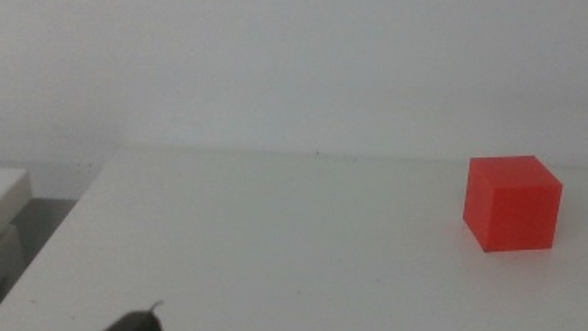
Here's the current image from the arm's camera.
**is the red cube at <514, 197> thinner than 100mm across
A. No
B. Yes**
B

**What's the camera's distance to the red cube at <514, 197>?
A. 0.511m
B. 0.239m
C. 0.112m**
A

